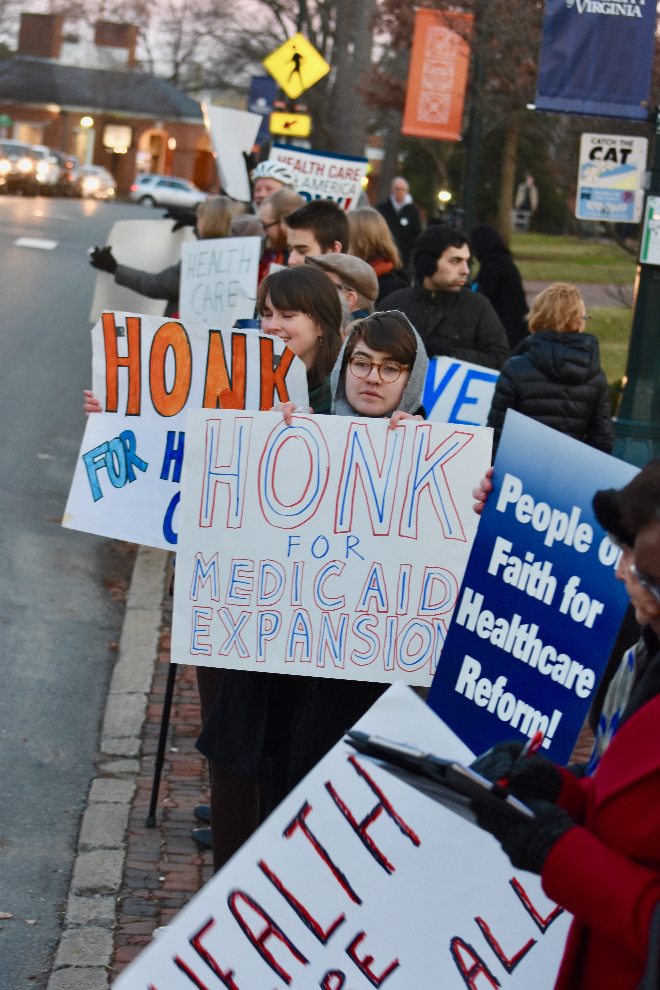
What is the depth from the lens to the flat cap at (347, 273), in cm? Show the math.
Opposite edges: (305, 256), (375, 300)
Physical span across the line of sight: about 27.1 cm
Span in pixels = sqrt((375 - 305)^2 + (300 - 256)^2) = 83 px
Focal length: about 2900 px
Distance from the camera = focal length * physical span / span in pixels = 2900 * 27.1 / 83 = 946.9 cm
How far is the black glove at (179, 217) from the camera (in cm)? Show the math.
Opposite edges: (163, 218), (197, 218)
Physical span across the line of sight: about 17.3 cm
Span in pixels = 197 - 163 = 34 px
Distance from the camera = focal length * physical span / span in pixels = 2900 * 17.3 / 34 = 1475.6 cm
